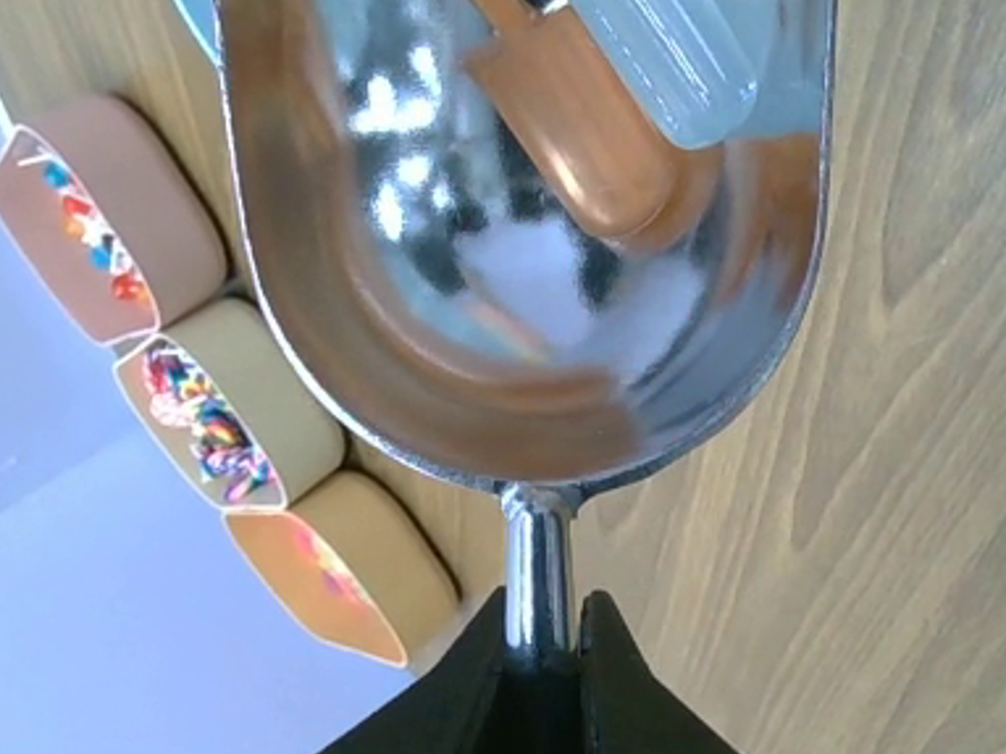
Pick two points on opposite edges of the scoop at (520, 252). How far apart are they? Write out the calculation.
Real size: about 5.8 cm
Edges: (255, 279), (820, 223)
Apparent size = sqrt((820 - 255)^2 + (279 - 223)^2) = 568 px
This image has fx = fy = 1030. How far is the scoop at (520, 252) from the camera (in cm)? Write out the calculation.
Distance = focal length * real size / apparent size = 1030 * 5.8 / 568 = 10.5 cm
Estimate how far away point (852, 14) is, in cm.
18.7
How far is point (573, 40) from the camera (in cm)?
9.9
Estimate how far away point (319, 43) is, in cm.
9.9
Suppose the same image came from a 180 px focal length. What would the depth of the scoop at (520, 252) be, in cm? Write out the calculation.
Distance = focal length * real size / apparent size = 180 * 5.8 / 568 = 1.8 cm
